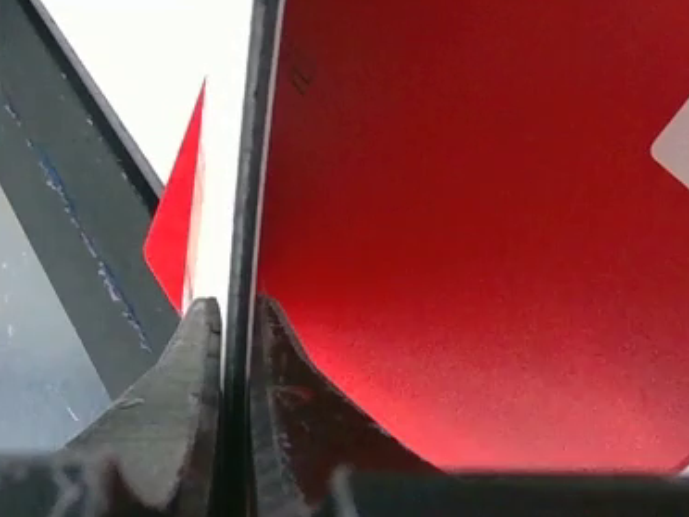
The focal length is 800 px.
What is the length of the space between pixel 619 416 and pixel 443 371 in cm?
6.1

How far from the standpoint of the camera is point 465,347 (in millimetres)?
264

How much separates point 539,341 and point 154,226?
0.729ft

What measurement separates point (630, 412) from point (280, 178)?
0.509ft

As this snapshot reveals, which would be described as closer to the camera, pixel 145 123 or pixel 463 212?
pixel 463 212

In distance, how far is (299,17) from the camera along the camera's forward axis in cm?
29.4

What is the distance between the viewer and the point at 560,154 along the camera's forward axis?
22.7 cm

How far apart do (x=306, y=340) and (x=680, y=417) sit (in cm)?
14.6

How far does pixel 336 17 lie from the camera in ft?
0.918

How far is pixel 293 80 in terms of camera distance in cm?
30.3

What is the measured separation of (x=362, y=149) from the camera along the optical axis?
11.12 inches

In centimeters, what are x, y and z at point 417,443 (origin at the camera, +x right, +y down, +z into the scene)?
(2.4, 6.5, 28.9)

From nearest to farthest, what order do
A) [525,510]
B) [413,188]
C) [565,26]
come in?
[525,510] < [565,26] < [413,188]

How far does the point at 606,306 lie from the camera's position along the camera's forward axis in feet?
0.739

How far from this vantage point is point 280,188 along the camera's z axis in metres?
0.319

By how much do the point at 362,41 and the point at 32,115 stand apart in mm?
299

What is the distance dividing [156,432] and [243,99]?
4.2cm

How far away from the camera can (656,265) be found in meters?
0.213

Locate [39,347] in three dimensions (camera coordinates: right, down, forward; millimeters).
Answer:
(-216, 63, 548)

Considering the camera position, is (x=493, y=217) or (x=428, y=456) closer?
(x=493, y=217)

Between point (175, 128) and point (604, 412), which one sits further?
point (175, 128)

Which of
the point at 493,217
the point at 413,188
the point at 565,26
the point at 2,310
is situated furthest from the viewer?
the point at 2,310

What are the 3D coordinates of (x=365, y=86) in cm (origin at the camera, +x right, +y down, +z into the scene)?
(0.7, -5.9, 27.6)
